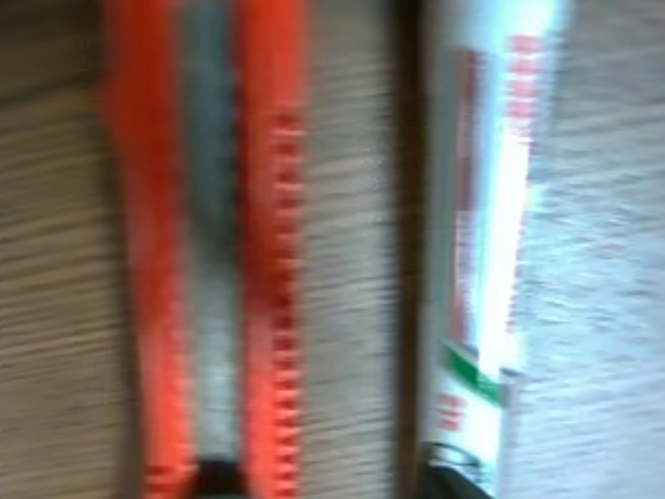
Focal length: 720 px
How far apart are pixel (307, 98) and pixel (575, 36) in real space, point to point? 4.0 centimetres.
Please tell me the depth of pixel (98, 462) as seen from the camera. 13.0 centimetres.
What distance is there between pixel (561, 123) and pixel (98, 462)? 9.9 centimetres.
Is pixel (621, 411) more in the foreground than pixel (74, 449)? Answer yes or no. No.
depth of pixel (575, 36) 11.2 centimetres.
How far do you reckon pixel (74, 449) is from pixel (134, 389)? 1.8 centimetres.
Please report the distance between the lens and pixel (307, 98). 10.7 centimetres.
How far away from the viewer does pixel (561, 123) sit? 11.8 centimetres.
